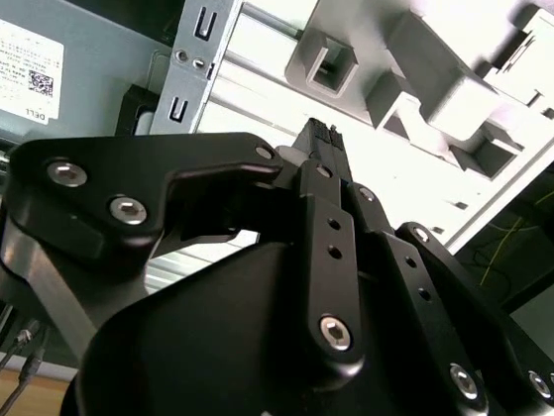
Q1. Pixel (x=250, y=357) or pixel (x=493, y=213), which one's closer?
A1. pixel (x=250, y=357)

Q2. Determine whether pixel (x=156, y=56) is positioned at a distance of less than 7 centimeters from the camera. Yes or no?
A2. no

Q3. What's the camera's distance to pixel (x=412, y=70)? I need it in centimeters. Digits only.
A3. 25

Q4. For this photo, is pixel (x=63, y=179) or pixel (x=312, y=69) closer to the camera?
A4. pixel (x=63, y=179)

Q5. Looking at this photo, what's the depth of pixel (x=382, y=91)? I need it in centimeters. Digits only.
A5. 32

